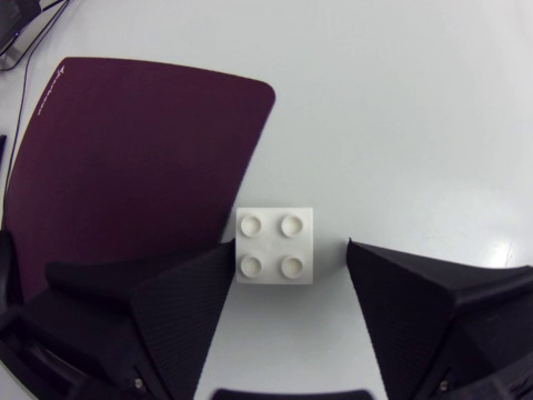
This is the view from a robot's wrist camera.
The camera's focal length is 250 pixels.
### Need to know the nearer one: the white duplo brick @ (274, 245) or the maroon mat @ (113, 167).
The white duplo brick.

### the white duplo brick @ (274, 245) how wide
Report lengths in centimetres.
About 3 centimetres.

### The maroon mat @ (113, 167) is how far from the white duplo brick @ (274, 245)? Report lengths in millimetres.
About 111 millimetres.

